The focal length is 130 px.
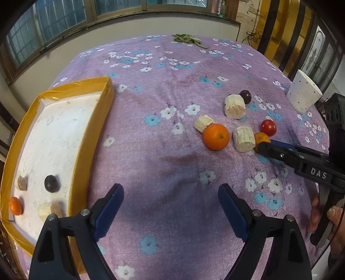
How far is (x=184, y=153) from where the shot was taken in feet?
0.559

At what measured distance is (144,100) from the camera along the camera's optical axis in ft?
0.705

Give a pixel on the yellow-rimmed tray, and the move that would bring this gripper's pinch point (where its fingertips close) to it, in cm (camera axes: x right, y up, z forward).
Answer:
[86,137], offset (-10.3, 4.7, 1.0)

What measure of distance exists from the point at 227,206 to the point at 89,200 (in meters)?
0.157

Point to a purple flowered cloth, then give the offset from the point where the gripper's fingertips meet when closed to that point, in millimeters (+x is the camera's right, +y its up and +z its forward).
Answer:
(164, 107), offset (-10, 99, 76)

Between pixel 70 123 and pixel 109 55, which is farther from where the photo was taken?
pixel 109 55

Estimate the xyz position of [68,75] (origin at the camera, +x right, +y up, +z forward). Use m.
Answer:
(-0.339, 0.243, 0.292)

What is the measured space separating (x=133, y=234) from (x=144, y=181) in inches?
2.59

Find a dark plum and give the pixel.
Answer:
[52, 183]

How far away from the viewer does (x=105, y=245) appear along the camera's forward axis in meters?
0.112

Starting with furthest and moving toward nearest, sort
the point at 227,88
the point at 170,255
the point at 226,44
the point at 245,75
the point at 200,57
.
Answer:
the point at 226,44, the point at 200,57, the point at 245,75, the point at 227,88, the point at 170,255

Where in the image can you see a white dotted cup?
[303,94]

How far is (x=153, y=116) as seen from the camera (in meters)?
0.199

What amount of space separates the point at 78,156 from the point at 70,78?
0.346 m

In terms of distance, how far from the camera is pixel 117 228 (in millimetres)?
124

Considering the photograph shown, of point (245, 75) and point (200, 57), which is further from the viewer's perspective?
point (200, 57)

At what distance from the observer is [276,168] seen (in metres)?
0.160

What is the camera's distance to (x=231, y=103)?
18.2 cm

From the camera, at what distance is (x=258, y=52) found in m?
0.429

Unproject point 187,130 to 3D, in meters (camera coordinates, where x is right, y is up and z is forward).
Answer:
(0.025, 0.025, 0.187)

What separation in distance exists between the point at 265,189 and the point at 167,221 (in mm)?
141
